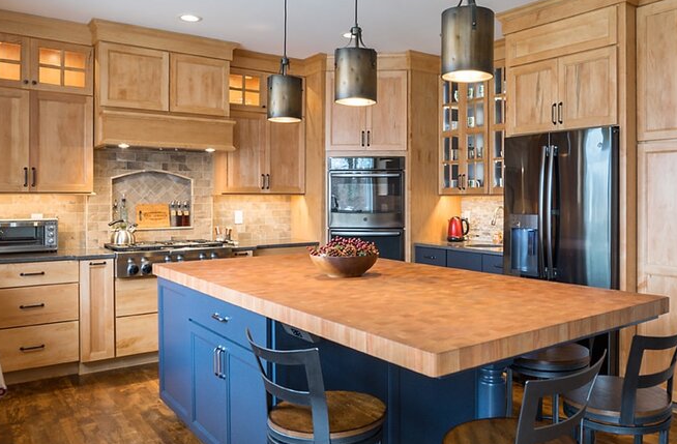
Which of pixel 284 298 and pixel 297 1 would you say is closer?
pixel 284 298

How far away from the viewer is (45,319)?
452 cm

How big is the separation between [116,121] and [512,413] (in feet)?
11.6

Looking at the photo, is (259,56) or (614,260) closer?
(614,260)

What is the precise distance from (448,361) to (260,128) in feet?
14.8

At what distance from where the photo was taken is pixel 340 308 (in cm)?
198

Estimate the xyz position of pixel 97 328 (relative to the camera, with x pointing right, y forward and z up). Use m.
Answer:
(-1.75, 4.67, -0.79)

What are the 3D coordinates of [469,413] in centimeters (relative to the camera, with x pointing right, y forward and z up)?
(60, 270, -88)

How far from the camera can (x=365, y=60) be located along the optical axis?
2.76 m

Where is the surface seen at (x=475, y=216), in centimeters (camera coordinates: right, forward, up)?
(130, 560, 5)

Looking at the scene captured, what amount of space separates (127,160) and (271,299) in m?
3.55

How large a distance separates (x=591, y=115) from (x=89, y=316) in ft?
12.4

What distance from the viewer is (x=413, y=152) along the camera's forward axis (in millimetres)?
5340

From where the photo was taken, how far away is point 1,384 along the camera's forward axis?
75.7 inches

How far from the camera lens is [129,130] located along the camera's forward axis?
4816 mm

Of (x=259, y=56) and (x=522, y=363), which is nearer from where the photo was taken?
(x=522, y=363)

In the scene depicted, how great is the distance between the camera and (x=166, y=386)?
144 inches

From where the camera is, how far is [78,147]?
190 inches

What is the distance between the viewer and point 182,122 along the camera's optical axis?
197 inches

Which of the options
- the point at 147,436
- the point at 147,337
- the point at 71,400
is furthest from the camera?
the point at 147,337

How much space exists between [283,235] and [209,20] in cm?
226

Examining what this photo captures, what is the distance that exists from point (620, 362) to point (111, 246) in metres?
3.84

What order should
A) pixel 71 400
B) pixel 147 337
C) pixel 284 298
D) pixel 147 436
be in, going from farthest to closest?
pixel 147 337 > pixel 71 400 > pixel 147 436 > pixel 284 298
